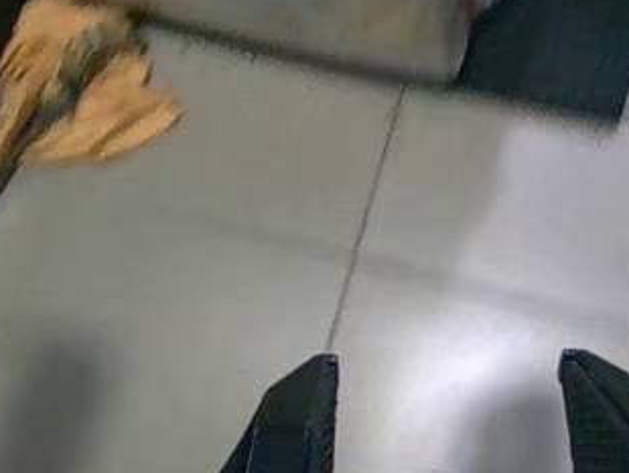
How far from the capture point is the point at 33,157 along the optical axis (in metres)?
0.747

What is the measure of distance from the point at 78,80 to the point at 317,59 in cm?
21.0

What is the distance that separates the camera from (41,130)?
29.18 inches

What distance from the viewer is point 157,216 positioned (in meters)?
0.723

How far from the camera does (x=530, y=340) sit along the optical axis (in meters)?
0.638

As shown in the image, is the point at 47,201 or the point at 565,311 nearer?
the point at 565,311

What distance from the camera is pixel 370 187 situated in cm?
68.8

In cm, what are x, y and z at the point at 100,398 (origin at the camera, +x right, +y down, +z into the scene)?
(-17.9, 13.7, 70.0)

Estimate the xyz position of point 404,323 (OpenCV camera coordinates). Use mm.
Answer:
(74, 71, 661)

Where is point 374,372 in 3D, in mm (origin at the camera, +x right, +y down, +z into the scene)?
(49, 110, 659)

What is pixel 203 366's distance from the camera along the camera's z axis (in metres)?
0.688

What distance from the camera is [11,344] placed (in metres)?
0.727

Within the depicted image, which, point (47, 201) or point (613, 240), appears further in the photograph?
point (47, 201)

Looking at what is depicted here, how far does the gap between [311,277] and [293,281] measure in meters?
0.016

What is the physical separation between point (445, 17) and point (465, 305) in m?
0.231

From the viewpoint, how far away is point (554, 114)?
0.666 metres

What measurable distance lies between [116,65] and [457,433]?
429 mm

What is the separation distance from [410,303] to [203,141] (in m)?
0.231

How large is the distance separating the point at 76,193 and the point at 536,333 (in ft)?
1.365

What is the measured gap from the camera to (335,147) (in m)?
0.701
